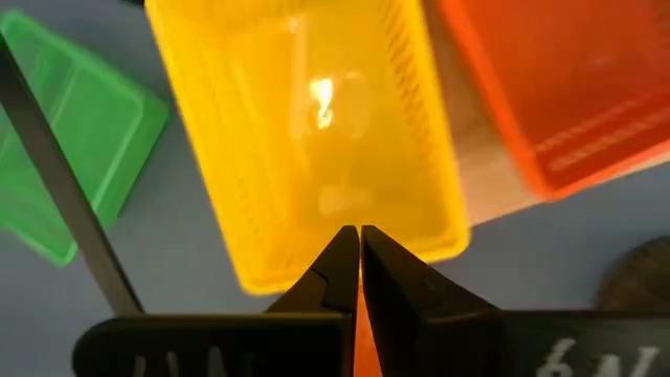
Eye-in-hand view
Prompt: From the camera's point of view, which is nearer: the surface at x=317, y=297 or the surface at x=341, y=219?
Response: surface at x=317, y=297

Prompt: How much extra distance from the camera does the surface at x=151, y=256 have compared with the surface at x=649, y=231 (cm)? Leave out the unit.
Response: 6.0

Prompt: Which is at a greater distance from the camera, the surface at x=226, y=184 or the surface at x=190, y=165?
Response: surface at x=190, y=165

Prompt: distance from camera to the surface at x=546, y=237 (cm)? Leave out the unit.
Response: 26.3

